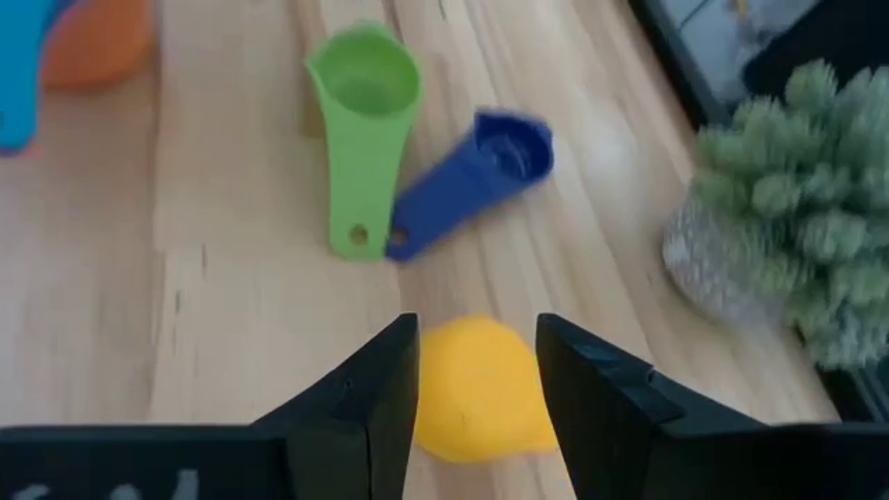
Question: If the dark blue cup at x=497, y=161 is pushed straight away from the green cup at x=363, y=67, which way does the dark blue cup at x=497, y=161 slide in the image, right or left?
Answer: right

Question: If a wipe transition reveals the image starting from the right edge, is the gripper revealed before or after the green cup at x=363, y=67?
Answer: before

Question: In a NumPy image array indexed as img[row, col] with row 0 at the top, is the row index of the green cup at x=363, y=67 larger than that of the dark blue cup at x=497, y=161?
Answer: no

